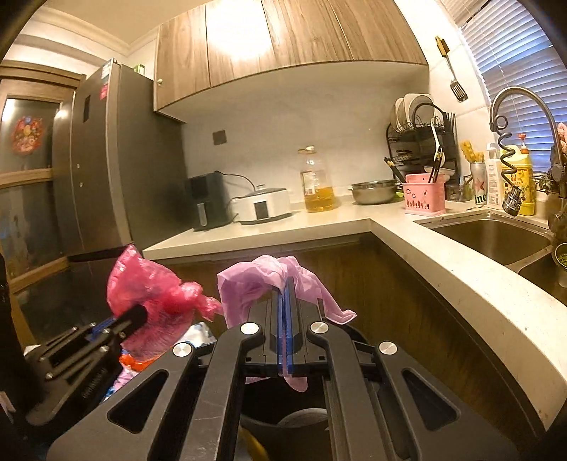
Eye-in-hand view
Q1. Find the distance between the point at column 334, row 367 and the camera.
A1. Roughly 6.0 cm.

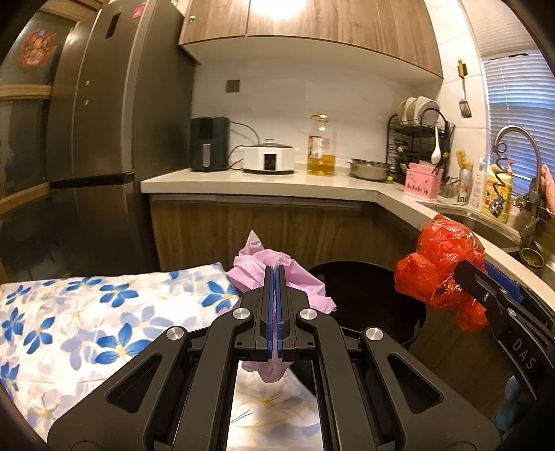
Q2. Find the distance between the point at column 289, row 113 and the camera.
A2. Roughly 119.1 cm.

